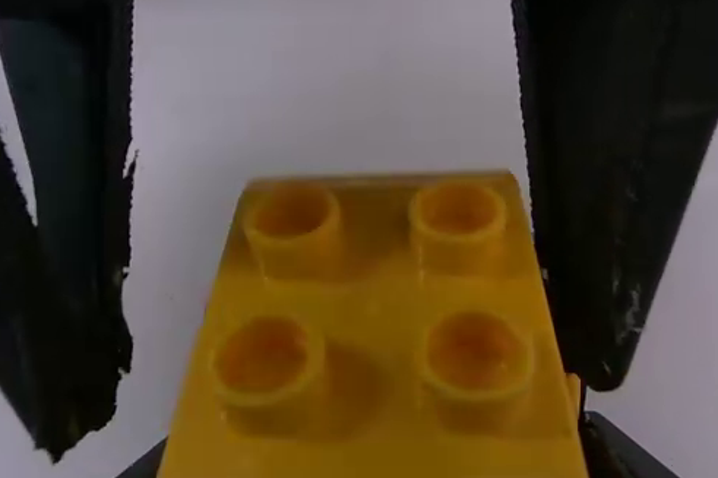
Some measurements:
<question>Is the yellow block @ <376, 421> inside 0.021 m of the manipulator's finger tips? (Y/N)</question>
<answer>N.</answer>
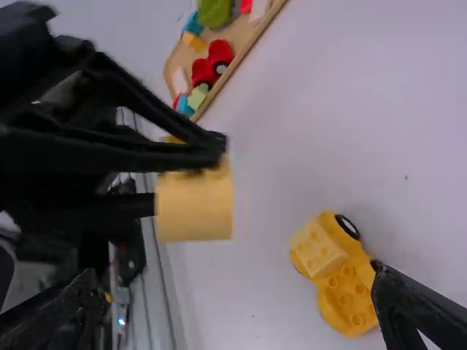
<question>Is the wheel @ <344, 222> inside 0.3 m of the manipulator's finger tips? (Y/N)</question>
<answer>Y.</answer>
